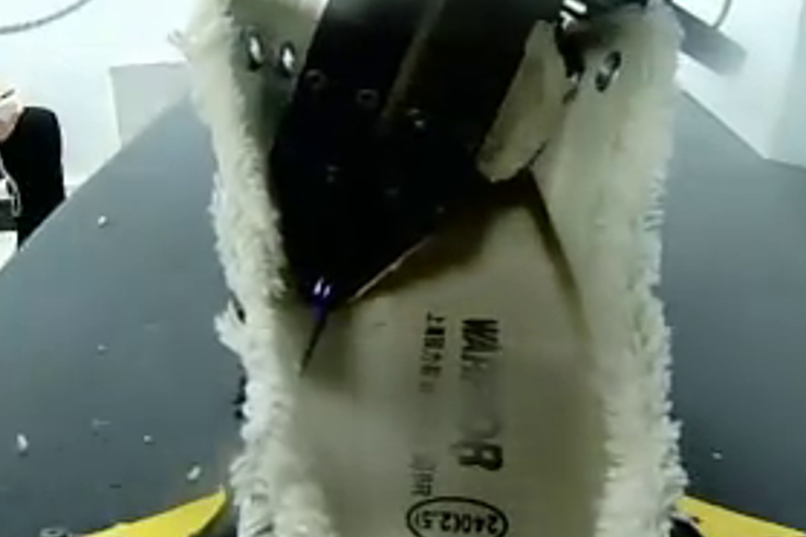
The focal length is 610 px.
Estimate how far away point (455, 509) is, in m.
0.104
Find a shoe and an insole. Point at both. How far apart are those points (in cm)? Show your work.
Shoe: pixel (460, 477), depth ≈ 11.1 cm
Insole: pixel (449, 399), depth ≈ 12.9 cm
Difference across the image ≈ 1.2 cm
Depth difference = 12.9 − 11.1 = 1.8 cm
Straight-line distance = √(difference across the image² + depth difference²) = √(1.2² + 1.8²) = 2.2 cm
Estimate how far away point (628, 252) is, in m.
0.106
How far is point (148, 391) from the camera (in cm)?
15.1
